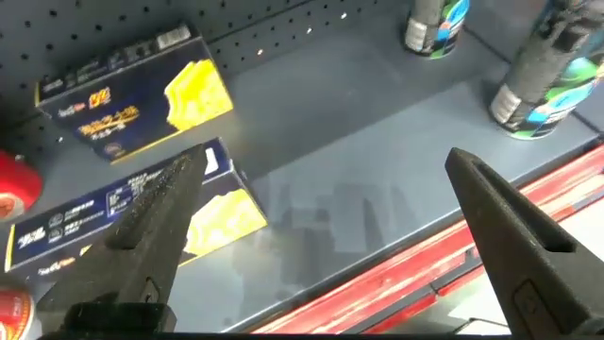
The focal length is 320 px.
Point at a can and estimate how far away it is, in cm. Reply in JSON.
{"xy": [552, 78], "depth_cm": 25.8}
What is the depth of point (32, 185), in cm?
34.1
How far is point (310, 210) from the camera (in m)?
0.306
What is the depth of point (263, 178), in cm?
33.0
